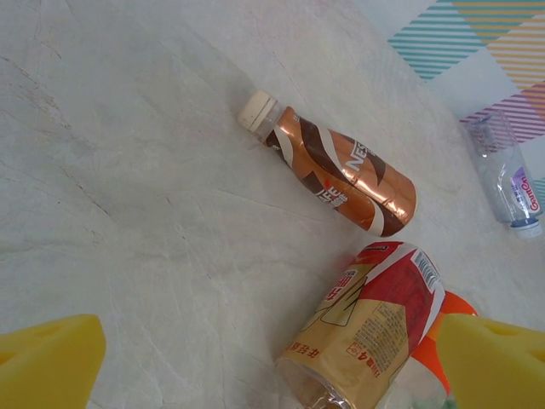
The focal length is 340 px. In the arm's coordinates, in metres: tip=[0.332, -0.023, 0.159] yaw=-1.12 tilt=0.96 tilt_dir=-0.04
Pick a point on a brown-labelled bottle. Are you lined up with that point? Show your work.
Brown-labelled bottle: pixel (349, 178)
Spot straight below the gripper: (140, 329)
Error right in the image: about 0.129 m
Error up in the image: about 0.110 m
Image right, in the arm's axes = (cos(yaw), sin(yaw)) = (cos(-1.12), sin(-1.12)) = (0.436, -0.900)
Image up, in the arm's axes = (-sin(yaw), cos(yaw)) = (0.900, 0.436)
Move = error right * image right + error up * image up = 0.129 * (0.436, -0.900) + 0.110 * (0.900, 0.436) = (0.155, -0.068) m
Goal = tip + move = (0.332, -0.023) + (0.155, -0.068) = (0.487, -0.091) m
Length of the move = sqrt(0.155^2 + (-0.068)^2) = 0.169 m
Lined up (within 0.02 m)? 0.169 >= 0.02, so no
